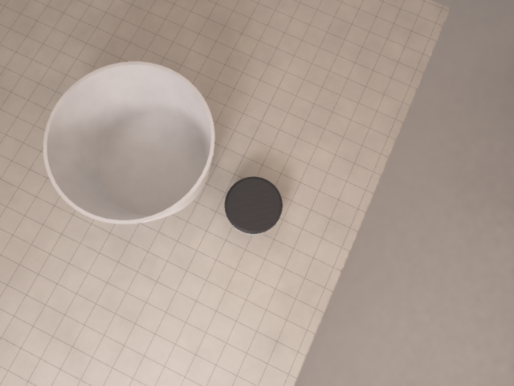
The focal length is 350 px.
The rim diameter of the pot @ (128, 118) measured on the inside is 21 cm.
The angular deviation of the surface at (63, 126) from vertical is 9 deg.
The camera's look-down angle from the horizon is 79 deg.
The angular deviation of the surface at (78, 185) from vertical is 11 deg.
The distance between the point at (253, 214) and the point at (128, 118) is 26 cm.
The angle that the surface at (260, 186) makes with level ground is 0 deg.
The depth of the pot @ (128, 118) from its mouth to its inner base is 11 cm.
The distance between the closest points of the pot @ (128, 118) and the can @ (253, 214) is 4 cm.
